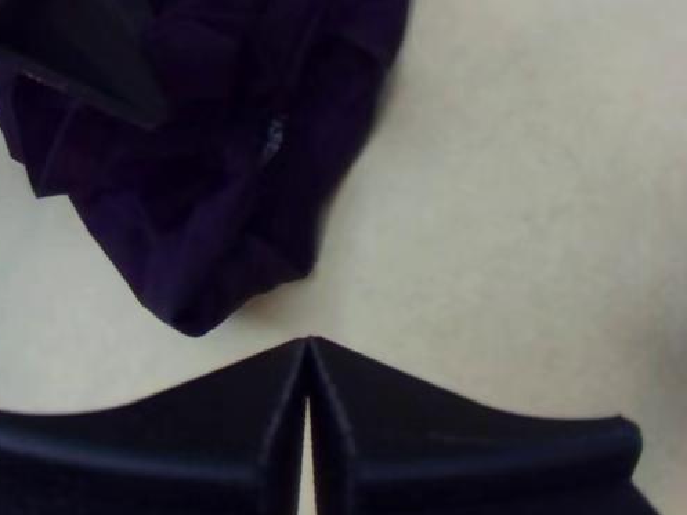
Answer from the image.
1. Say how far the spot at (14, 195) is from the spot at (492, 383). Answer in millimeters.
Approximately 356 mm
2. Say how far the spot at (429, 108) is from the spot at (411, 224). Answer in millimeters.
Approximately 60 mm
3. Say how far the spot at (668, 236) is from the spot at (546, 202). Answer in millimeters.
Approximately 66 mm
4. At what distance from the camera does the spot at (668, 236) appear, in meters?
Approximately 0.189 m
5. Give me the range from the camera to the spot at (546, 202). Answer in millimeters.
Approximately 207 mm
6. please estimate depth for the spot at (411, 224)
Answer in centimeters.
Approximately 22.3 cm
